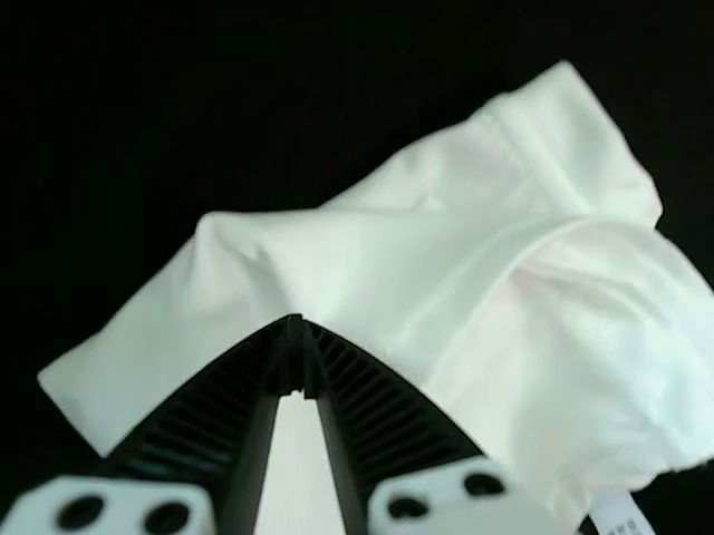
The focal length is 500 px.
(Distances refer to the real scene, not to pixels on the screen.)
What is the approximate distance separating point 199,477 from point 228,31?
12.9 cm

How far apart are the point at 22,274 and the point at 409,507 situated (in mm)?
146

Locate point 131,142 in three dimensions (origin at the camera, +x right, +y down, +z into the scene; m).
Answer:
(-0.070, -0.039, 0.158)

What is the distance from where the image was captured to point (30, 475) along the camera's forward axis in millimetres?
161

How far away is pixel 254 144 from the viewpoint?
0.511 ft

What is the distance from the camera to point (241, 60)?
15.5cm

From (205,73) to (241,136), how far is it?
2.2cm

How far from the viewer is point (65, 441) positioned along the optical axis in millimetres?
159

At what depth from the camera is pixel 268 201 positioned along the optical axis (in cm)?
15.6

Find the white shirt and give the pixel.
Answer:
(368, 256)

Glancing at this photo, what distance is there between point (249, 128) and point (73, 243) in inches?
2.62

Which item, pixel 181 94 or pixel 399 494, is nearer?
pixel 399 494

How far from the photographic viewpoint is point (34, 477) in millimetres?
161

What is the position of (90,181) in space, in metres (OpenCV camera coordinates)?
(-0.083, -0.027, 0.159)

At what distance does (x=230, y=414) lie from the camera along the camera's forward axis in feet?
0.319

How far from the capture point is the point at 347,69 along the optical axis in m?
0.154

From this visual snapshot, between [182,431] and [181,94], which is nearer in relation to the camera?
[182,431]
